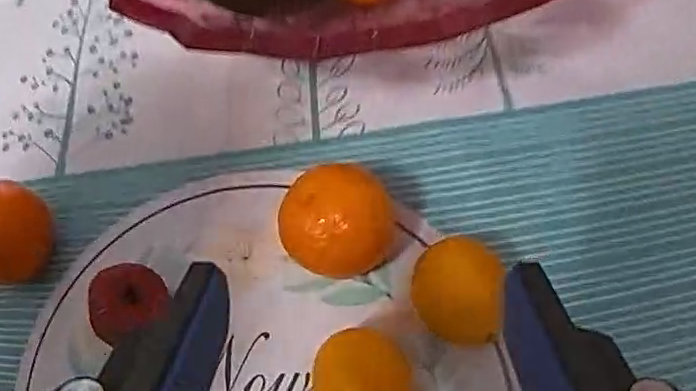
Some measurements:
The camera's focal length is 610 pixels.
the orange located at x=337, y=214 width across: 3.9 cm
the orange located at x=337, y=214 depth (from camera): 19.6 cm
